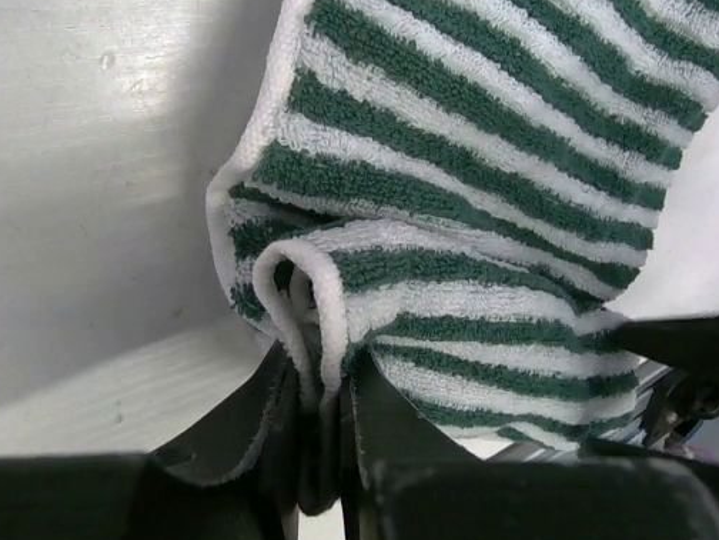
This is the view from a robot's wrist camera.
1. Is the gripper going to be short of the striped towel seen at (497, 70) even after moving 0.1m in the direction it points? Return a boolean.
False
2. Compared with the jaws, is the striped towel on the left or the right?
Right.
